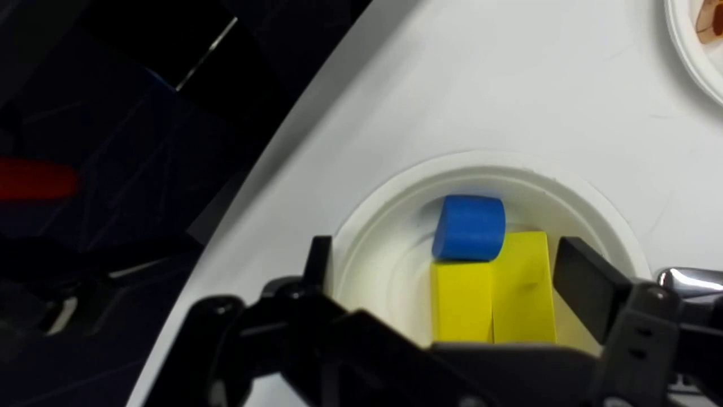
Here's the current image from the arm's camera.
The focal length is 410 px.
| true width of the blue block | 3.4 cm |
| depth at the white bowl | 18.4 cm |
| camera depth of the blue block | 20.6 cm |
